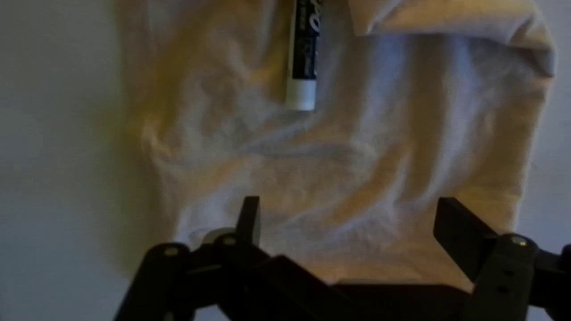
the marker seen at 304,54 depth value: 20 centimetres.
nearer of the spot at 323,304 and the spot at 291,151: The spot at 323,304.
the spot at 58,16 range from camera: 21 centimetres.
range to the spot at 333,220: 24 centimetres.
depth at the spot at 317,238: 25 centimetres.
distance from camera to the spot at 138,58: 22 centimetres.
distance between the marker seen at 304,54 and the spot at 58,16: 16 centimetres.
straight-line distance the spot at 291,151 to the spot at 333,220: 6 centimetres.
